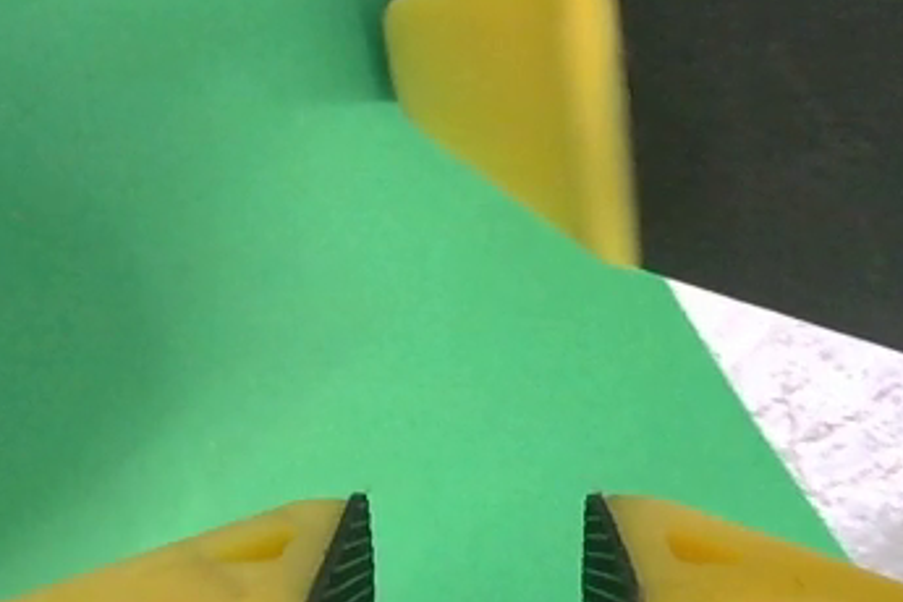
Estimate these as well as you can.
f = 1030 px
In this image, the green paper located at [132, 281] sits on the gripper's left.
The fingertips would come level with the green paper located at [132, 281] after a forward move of 23 millimetres.
